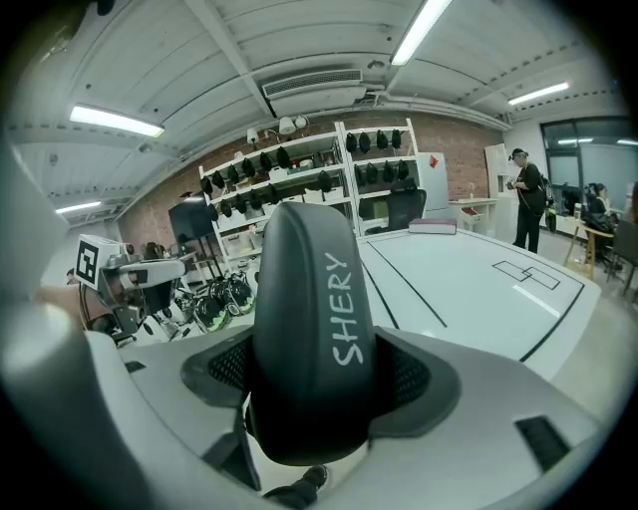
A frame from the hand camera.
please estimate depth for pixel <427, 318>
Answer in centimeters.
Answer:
Pixel <427, 318> appears at a camera distance of 20.1 centimeters.
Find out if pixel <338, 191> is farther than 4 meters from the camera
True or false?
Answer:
False
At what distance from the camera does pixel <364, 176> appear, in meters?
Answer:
Along the camera's viewing axis, pixel <364, 176> is 1.690 meters out.
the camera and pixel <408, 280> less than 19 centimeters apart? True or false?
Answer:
False
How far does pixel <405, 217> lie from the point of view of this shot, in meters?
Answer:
Measured from the camera, pixel <405, 217> is 1.602 meters away.
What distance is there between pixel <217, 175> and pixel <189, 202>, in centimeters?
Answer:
Straight-line distance, pixel <217, 175> to pixel <189, 202>: 102.4 centimeters.
